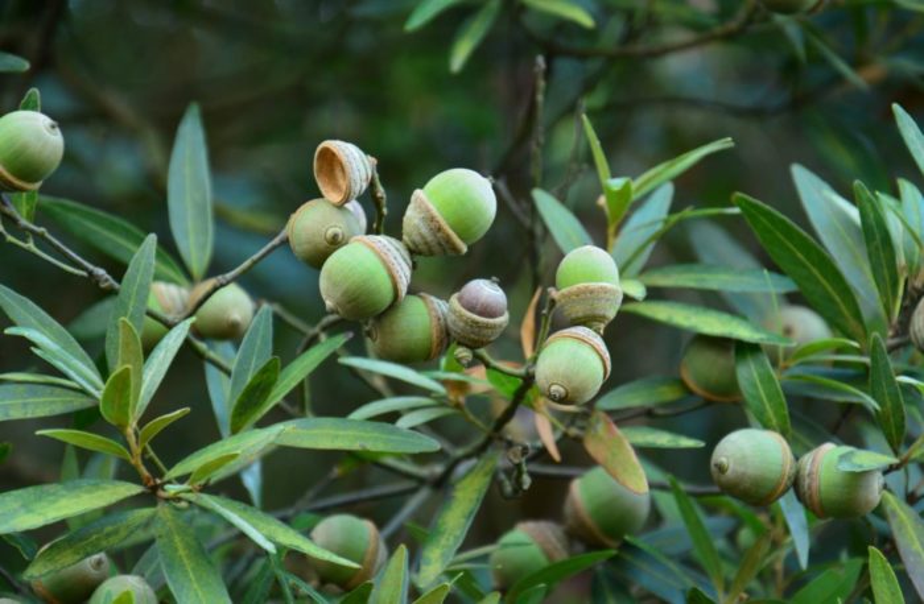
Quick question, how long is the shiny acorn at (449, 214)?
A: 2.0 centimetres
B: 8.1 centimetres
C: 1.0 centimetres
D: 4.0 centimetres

A

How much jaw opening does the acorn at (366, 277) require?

1.4 centimetres

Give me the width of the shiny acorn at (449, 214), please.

1.4 centimetres

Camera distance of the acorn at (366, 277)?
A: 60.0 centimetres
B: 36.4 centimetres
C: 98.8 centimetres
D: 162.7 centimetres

B

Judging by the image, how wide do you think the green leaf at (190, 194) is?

1.0 centimetres

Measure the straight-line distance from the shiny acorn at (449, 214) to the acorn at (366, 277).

2.1 centimetres

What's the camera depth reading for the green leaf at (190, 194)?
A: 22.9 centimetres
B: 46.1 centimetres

B

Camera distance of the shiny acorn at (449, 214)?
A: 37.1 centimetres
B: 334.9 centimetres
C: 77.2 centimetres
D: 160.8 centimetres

A

